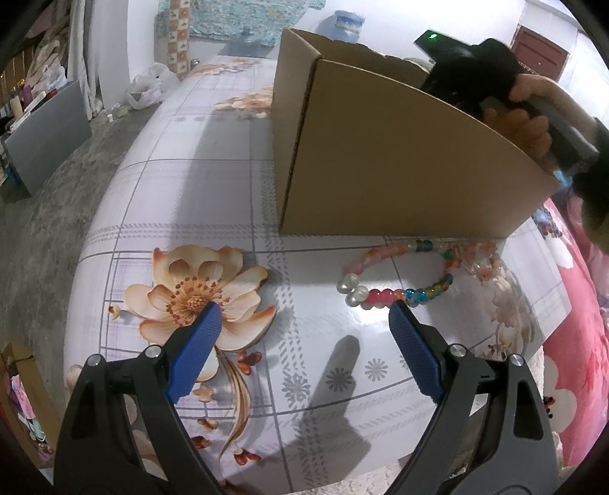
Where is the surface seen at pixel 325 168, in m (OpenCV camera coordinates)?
(0.010, -0.038, 0.114)

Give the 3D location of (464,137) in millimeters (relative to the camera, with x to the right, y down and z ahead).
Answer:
(86, -57, 96)

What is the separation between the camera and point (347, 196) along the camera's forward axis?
0.133 meters

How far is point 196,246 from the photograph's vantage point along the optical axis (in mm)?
140

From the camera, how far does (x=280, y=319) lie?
12.8cm

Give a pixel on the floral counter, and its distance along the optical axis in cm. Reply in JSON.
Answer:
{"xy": [228, 183], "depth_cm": 17.7}

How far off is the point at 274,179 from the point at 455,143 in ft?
0.462

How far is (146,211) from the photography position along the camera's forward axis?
0.144 meters

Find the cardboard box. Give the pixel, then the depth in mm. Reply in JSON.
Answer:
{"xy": [381, 152], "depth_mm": 107}

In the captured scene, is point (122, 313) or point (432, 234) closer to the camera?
point (122, 313)

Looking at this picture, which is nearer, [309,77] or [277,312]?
[309,77]

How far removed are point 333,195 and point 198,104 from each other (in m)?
0.253

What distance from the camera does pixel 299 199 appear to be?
0.132 metres

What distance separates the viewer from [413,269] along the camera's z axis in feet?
0.550

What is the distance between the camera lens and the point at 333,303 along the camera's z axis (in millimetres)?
140

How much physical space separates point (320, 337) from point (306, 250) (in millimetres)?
59

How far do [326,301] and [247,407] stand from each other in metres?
0.078

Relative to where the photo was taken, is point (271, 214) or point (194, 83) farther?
point (194, 83)

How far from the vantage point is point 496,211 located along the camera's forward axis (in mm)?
164

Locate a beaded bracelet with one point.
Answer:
(404, 272)
